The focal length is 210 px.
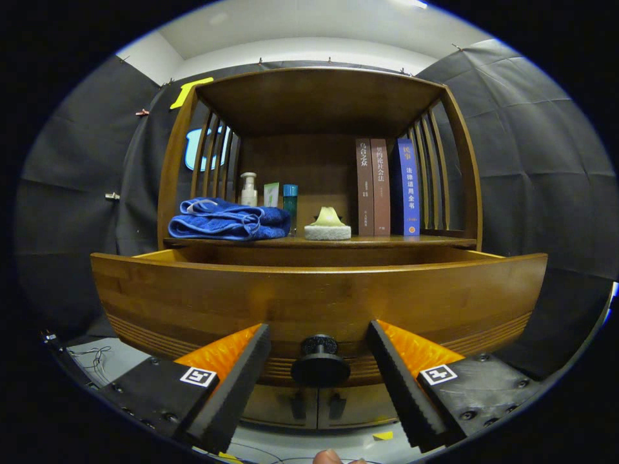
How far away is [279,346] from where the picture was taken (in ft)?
0.442

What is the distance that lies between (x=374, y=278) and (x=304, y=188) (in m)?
0.534

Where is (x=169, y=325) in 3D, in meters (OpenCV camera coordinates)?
(-0.125, 0.092, 0.138)

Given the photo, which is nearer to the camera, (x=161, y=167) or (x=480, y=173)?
(x=480, y=173)

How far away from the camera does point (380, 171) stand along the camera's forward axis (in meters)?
0.459

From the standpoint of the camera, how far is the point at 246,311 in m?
0.135

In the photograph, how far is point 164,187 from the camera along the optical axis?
289mm

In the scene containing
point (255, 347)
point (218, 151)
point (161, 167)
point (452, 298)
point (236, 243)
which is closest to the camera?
point (255, 347)

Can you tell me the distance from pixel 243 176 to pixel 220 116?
21.7 centimetres

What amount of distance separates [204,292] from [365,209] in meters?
0.403

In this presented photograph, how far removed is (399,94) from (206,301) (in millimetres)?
544

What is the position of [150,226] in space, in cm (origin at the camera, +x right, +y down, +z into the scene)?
(-89.3, -4.7, 93.8)

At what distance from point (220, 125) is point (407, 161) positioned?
1.717 ft

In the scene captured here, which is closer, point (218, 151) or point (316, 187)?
point (218, 151)

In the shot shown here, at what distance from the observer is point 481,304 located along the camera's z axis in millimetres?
129

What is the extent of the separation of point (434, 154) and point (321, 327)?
0.506 m

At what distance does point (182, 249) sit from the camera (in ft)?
0.982

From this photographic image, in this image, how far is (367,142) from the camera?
0.459 m

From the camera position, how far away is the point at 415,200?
436mm

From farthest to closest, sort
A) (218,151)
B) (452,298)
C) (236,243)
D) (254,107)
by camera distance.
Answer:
(218,151), (254,107), (236,243), (452,298)

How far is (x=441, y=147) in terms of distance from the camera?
1.202ft

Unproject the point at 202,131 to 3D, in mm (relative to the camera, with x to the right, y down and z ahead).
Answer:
(-251, -269, 389)

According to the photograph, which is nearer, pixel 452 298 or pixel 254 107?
pixel 452 298
